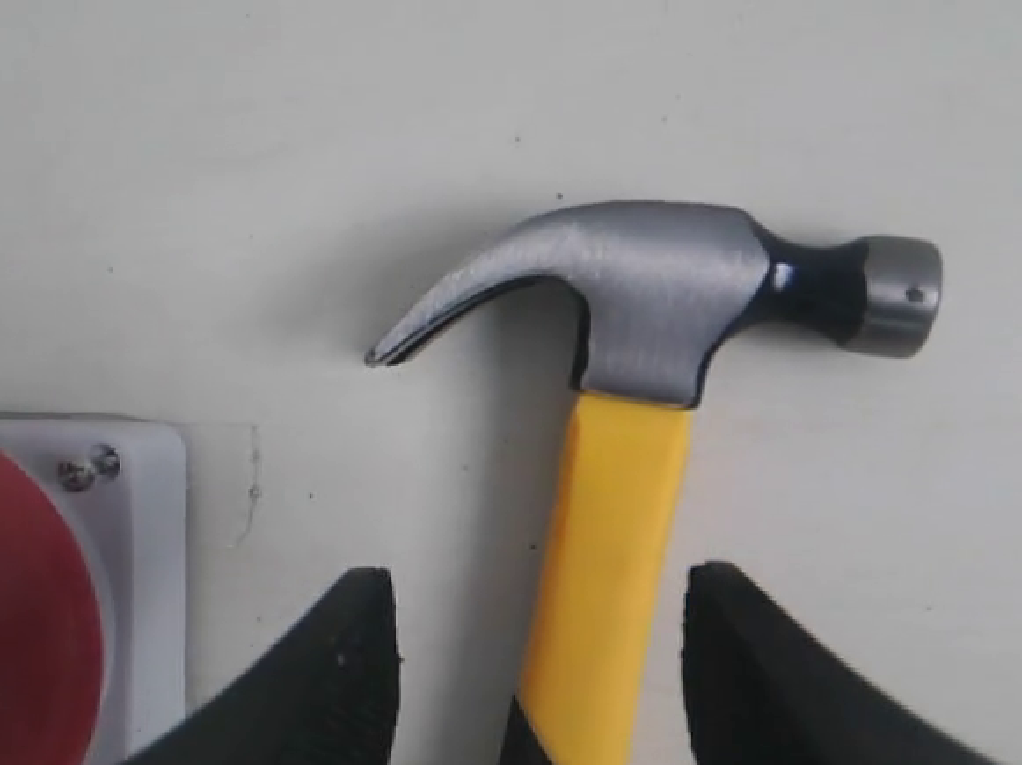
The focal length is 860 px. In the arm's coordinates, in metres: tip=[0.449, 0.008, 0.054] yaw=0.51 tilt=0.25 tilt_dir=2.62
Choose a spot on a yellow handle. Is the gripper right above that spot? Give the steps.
Yellow handle: pixel (614, 530)
Going straight down, the gripper lands at: (571, 515)
Offset right in the image: about 0.009 m
Offset up in the image: about -0.003 m
Image right, in the arm's axes = (cos(yaw), sin(yaw)) = (cos(0.51), sin(0.51)) = (0.873, 0.488)
Image up, in the arm's axes = (-sin(yaw), cos(yaw)) = (-0.488, 0.873)
Move = offset right * image right + offset up * image up = 0.009 * (0.873, 0.488) + (-0.003) * (-0.488, 0.873) = (0.009, 0.002) m
Goal = tip + move = (0.449, 0.008) + (0.009, 0.002) = (0.458, 0.010) m
Distance to move = sqrt(0.009^2 + 0.002^2) = 0.009 m
Lined up (within 0.02 m)? 0.009 < 0.02, so yes
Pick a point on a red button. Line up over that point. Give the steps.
Red button: pixel (25, 600)
Going straight down, the gripper lands at: (571, 515)
Offset right in the image: about -0.101 m
Offset up in the image: about -0.015 m
Image right, in the arm's axes = (cos(yaw), sin(yaw)) = (cos(0.51), sin(0.51)) = (0.873, 0.488)
Image up, in the arm's axes = (-sin(yaw), cos(yaw)) = (-0.488, 0.873)
Move = offset right * image right + offset up * image up = -0.101 * (0.873, 0.488) + (-0.015) * (-0.488, 0.873) = (-0.081, -0.062) m
Goal = tip + move = (0.449, 0.008) + (-0.081, -0.062) = (0.368, -0.054) m
Distance to move = sqrt((-0.081)^2 + (-0.062)^2) = 0.102 m
Lined up to begin with (within 0.02 m)? 0.102 >= 0.02, so no
